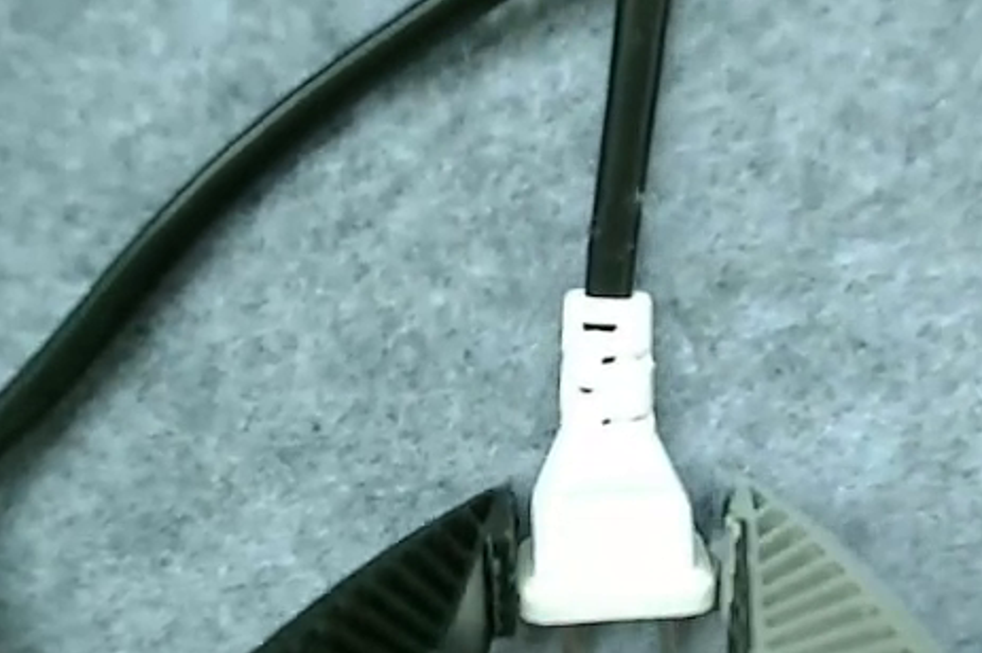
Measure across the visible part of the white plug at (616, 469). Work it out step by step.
Actual size ≈ 3.8 cm
Endpoints: (616, 299), (616, 620)
Apparent size = 620 - 299 = 321 px
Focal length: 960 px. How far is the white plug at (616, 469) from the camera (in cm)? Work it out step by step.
Distance from the camera = focal length · actual size / apparent size = 960 · 3.8 / 321 = 11.4 cm
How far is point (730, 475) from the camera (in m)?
0.121
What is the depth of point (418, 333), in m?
0.108
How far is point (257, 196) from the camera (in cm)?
10.0
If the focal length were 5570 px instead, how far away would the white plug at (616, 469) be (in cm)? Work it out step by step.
Distance from the camera = focal length · actual size / apparent size = 5570 · 3.8 / 321 = 65.9 cm
